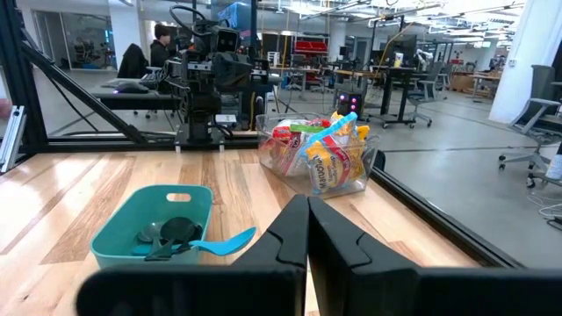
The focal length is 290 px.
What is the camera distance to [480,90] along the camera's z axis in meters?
5.481

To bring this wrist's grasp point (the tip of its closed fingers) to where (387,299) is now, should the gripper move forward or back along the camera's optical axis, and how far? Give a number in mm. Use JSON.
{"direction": "back", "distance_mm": 66}

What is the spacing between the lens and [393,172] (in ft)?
10.204

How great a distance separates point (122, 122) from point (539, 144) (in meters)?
4.839

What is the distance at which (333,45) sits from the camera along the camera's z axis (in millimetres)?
5098

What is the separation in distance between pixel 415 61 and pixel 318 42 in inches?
66.00

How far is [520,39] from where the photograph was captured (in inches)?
165.80

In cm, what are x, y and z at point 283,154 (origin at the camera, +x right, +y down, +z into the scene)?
(0.4, -1.1, 56.6)

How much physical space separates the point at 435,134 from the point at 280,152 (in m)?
4.870

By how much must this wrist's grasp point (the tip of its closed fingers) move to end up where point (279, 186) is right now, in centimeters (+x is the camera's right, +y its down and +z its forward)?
(-1.3, 3.3, 45.5)

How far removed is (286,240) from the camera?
6.8 cm

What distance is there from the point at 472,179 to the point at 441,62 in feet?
9.193

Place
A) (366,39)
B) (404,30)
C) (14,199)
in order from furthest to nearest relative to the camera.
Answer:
(366,39) → (404,30) → (14,199)

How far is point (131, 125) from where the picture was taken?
69.1 centimetres

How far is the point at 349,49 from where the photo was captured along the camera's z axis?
5.016 m

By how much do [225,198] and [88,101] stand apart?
16.56 inches

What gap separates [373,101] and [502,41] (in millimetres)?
2314

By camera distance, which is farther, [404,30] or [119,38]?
[404,30]

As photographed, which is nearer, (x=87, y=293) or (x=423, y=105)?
(x=87, y=293)

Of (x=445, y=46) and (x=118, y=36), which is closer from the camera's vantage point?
(x=118, y=36)

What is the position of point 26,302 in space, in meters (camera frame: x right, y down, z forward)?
(-0.251, 0.140, 0.281)

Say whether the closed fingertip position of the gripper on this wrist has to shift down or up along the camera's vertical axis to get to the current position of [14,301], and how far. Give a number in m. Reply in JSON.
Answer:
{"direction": "down", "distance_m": 0.121}

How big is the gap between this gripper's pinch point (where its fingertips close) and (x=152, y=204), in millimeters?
330

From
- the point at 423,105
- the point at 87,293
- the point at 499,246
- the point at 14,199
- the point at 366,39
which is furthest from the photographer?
the point at 423,105

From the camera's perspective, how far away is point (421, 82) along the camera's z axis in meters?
5.152

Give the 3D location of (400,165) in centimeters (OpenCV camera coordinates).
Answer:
(138.5, 5.9, 330.5)

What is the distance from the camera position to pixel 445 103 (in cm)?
595.8
